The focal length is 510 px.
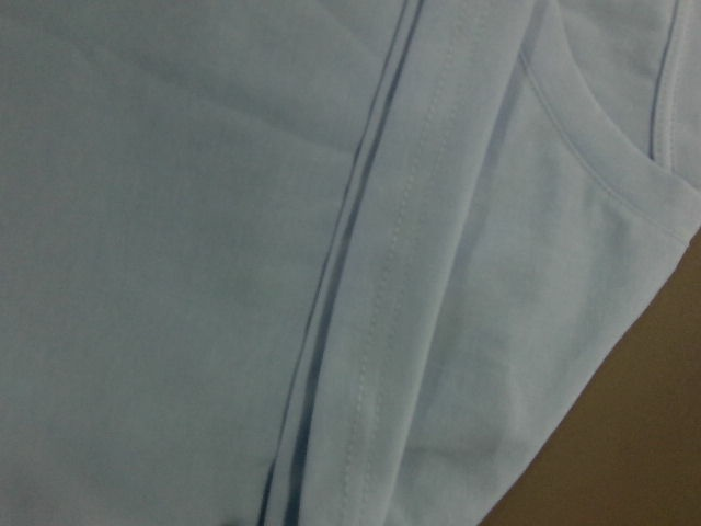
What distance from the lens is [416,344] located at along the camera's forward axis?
163 mm

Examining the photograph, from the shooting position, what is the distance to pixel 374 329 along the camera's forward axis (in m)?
0.159

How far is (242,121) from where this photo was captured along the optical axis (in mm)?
147

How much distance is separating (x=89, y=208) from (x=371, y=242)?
81 millimetres

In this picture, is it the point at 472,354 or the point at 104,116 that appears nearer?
the point at 104,116

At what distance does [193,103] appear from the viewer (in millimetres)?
143

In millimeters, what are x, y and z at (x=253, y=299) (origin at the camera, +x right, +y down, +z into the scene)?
(-29, 11, 150)

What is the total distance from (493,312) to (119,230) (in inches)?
4.64

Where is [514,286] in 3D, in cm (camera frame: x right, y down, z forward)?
(5.5, 0.8, 17.0)

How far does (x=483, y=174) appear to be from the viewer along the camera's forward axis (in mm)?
166

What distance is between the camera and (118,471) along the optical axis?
0.143 m

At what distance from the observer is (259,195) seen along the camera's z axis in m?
0.149

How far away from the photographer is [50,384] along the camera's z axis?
0.452 ft

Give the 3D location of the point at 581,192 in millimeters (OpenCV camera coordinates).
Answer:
(79, -24, 175)

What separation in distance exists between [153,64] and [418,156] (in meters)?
0.081

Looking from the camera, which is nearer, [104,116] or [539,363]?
[104,116]

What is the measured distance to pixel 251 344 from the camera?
15.1 centimetres

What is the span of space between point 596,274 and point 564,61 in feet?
0.242

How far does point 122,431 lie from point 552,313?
141 millimetres

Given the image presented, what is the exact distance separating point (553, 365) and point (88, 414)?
14.8cm
